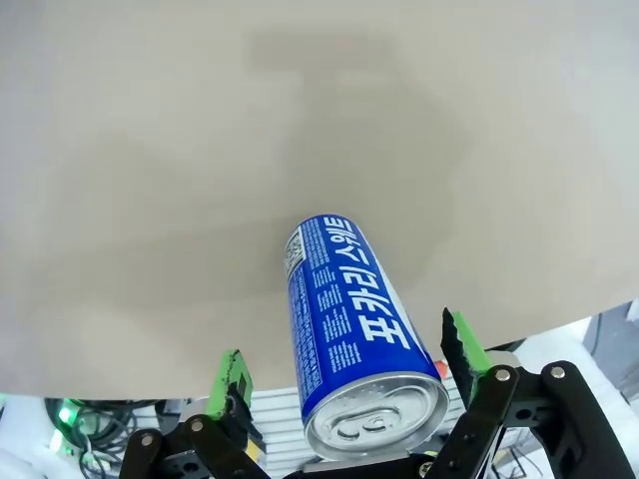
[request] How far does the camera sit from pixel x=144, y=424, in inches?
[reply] 18.6 inches.
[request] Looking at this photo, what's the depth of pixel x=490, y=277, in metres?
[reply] Somewhere near 0.262 metres.
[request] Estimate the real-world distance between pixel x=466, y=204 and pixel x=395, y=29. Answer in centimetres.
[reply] 12.1 centimetres
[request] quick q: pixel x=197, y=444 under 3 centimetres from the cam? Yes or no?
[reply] No
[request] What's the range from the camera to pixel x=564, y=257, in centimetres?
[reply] I'd say 26.5 centimetres.
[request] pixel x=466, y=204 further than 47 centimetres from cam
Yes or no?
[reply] No
